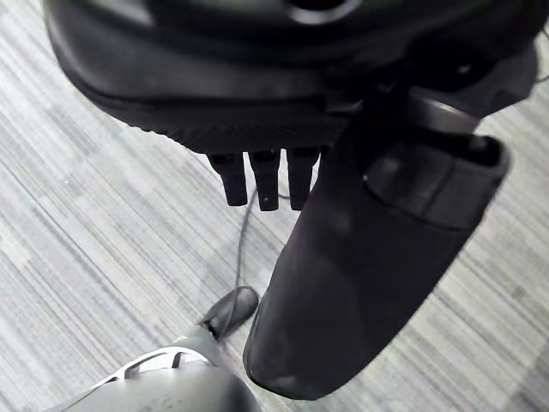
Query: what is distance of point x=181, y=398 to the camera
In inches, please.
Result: 6.3 inches
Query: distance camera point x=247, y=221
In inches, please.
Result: 24.1 inches
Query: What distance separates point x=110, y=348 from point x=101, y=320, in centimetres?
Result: 6.2 centimetres
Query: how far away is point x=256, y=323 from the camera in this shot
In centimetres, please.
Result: 7.8 centimetres
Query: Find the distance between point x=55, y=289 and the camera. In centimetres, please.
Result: 57.6 centimetres
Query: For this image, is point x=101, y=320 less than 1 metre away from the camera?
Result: yes
